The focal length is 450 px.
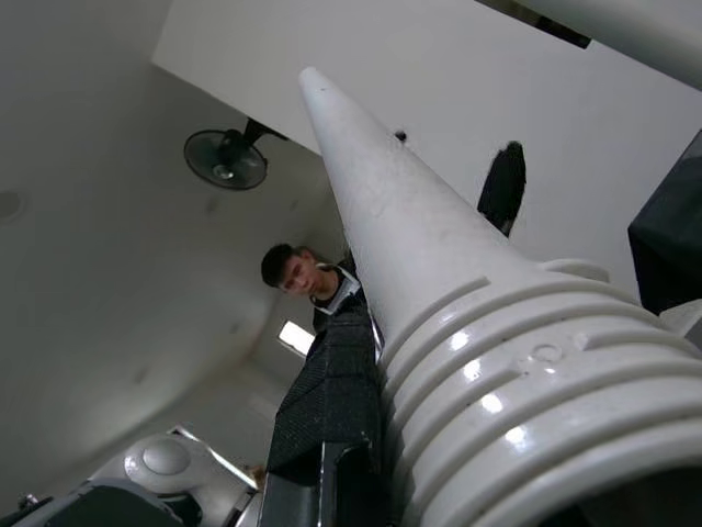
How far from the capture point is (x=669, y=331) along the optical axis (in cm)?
7.5

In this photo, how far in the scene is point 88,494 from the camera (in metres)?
0.278

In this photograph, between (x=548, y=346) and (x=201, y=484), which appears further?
(x=201, y=484)

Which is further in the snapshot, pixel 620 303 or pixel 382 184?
pixel 382 184

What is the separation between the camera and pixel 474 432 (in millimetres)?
63

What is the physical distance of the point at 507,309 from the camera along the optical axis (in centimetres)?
6.5

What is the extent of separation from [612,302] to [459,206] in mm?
32

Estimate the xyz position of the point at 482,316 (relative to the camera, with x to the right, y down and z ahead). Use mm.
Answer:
(19, 8, 64)

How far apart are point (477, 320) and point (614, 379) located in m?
0.021

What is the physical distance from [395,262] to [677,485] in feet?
0.168

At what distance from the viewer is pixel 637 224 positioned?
0.580 metres

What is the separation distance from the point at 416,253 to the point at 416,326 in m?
0.017

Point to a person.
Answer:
(313, 286)

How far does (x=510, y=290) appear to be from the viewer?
0.213 ft

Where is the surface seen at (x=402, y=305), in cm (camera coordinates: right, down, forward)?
(0.9, 0.8, 7.4)

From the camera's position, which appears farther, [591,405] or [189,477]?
[189,477]

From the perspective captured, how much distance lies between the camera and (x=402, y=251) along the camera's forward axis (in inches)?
3.21

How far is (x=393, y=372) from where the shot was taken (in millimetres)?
65
